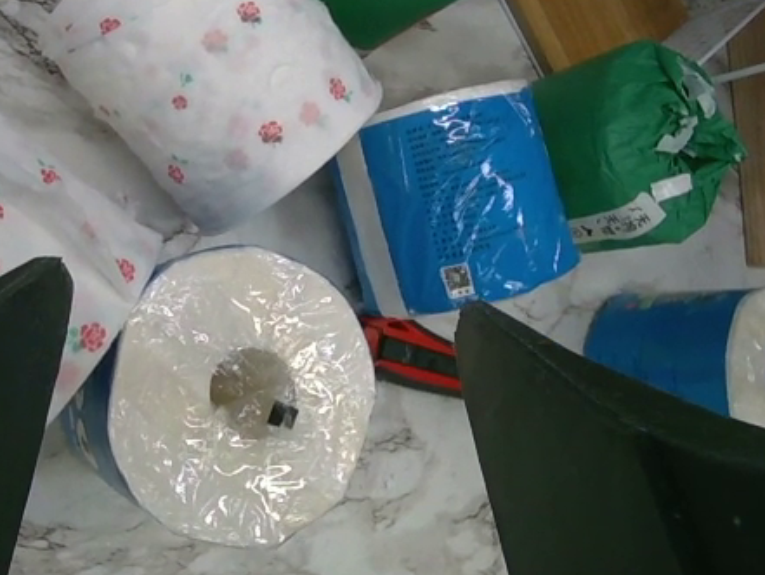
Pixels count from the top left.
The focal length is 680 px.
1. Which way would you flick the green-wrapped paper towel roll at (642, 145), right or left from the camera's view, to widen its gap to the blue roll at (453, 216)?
right
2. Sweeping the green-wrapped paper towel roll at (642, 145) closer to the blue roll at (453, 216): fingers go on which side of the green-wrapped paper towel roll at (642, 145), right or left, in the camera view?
right
